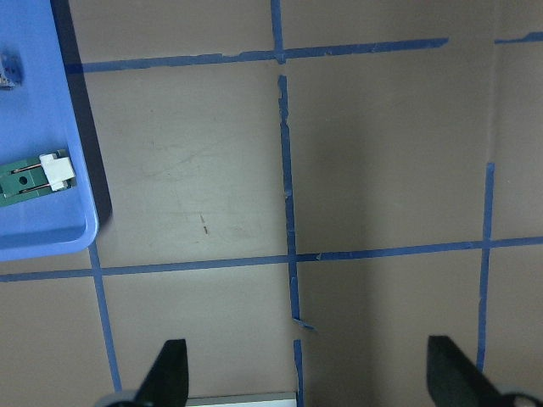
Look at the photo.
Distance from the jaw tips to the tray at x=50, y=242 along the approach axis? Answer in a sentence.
In the pointing direction, the distance still to close between the jaws and the tray at x=50, y=242 is 11.4 inches.
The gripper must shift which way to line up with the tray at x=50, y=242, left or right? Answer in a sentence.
With respect to the fingers, the tray at x=50, y=242 is located on the left.
